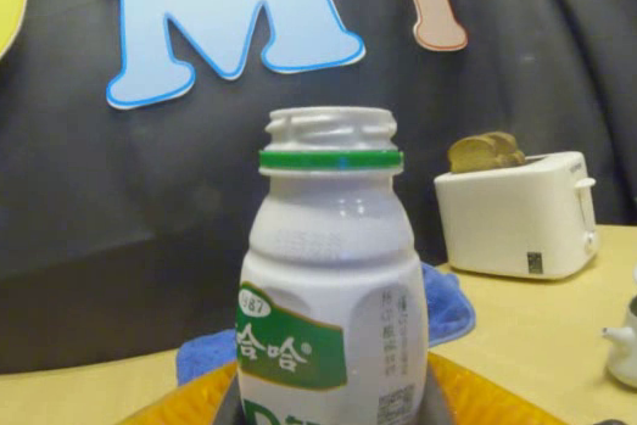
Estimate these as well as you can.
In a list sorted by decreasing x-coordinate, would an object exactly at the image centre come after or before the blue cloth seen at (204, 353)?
Before.
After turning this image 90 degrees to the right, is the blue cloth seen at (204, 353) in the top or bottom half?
Top.
